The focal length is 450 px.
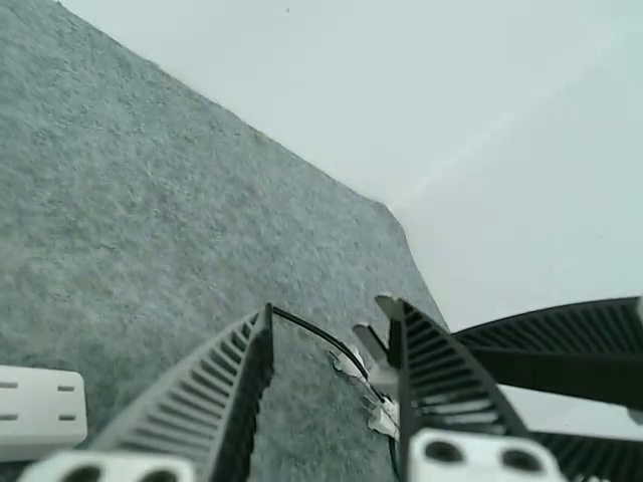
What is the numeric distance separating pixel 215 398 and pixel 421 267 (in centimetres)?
69.0

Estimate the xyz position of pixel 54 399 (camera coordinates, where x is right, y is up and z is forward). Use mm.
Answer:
(-105, -62, 179)

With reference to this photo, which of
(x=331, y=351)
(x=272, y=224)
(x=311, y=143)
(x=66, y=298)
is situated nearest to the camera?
(x=66, y=298)

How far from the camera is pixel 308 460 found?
29.9cm

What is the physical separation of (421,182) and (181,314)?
572mm

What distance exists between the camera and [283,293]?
392 mm

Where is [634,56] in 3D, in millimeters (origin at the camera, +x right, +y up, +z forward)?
(431, 255, 616)

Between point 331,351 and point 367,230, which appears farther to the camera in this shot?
point 367,230

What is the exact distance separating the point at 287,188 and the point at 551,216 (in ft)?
1.241

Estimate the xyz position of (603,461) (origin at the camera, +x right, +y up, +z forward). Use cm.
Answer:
(6.9, -5.3, 10.9)

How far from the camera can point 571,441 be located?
11.7 centimetres

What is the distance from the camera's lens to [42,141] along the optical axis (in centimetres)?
28.0

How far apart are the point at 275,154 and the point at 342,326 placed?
24.1 centimetres

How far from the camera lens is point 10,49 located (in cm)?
30.4

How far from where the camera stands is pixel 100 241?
270 millimetres

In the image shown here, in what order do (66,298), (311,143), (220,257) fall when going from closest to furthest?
(66,298) < (220,257) < (311,143)

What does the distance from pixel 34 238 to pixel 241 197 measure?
0.699ft

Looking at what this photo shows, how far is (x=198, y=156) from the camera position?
416mm

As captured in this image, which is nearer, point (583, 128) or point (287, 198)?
point (287, 198)

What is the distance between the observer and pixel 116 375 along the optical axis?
0.227 metres

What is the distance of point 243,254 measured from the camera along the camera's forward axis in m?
0.380

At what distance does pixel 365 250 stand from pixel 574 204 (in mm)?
292

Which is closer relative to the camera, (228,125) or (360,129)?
(228,125)
